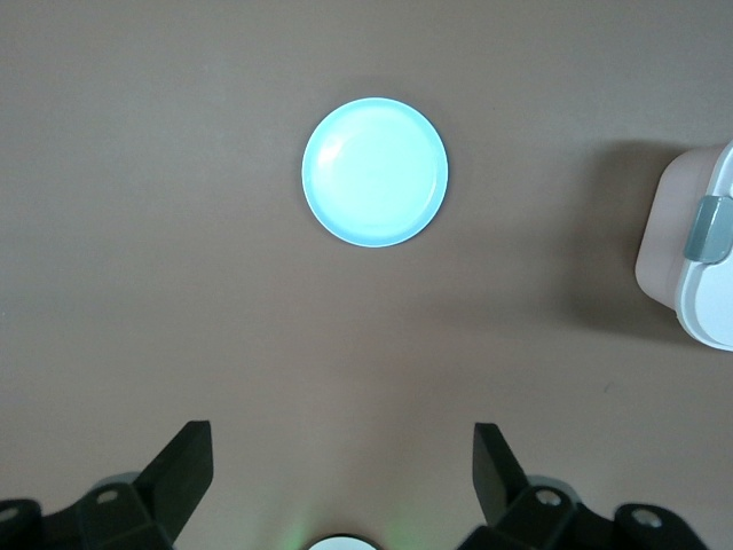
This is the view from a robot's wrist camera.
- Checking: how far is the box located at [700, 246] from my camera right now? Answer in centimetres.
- Around 43.5 centimeters
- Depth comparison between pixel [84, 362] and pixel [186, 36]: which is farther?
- Pixel [84, 362]
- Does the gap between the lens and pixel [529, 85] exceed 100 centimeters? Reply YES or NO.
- NO
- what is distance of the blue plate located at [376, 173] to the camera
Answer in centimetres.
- Around 57.4 centimeters
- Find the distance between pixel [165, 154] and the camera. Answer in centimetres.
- Around 58.2 centimeters
